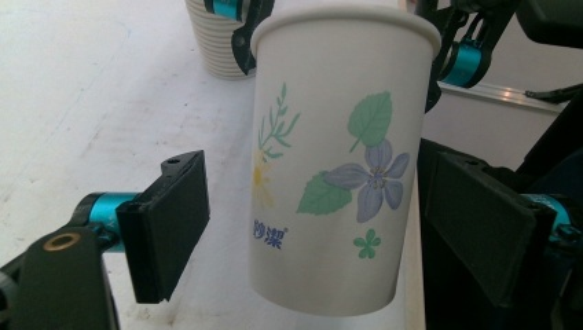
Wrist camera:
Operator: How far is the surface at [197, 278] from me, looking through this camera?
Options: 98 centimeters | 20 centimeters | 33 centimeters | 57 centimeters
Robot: 20 centimeters
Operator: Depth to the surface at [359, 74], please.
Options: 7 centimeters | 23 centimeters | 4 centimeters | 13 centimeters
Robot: 7 centimeters
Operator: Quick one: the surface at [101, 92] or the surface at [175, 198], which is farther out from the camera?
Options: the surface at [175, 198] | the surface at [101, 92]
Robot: the surface at [101, 92]
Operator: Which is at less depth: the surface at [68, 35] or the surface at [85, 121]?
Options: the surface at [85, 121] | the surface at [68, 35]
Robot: the surface at [85, 121]
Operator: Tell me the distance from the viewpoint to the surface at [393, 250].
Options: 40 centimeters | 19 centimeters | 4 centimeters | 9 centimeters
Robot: 9 centimeters
